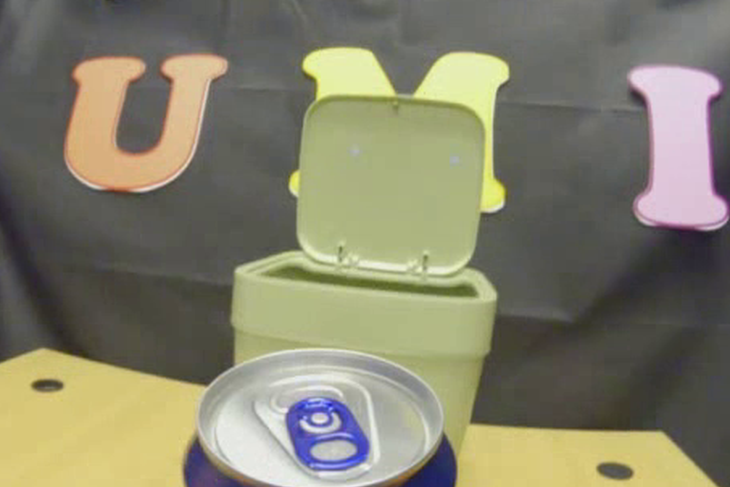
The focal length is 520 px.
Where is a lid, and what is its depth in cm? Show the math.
Position in the image: (389, 149)
Opposite edges: (300, 177), (480, 190)
Apparent size = sqrt((480 - 300)**2 + (190 - 177)**2) = 180 px
True size ~ 18.8 cm
Distance = focal length * true size / apparent size = 520 * 18.8 / 180 = 54.3 cm
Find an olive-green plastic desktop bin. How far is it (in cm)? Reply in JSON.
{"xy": [302, 297], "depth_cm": 36.1}
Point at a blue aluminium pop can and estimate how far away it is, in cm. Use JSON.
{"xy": [316, 458], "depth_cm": 9.7}
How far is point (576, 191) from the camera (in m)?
0.729
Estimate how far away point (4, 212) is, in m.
0.877
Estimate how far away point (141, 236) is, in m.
0.863
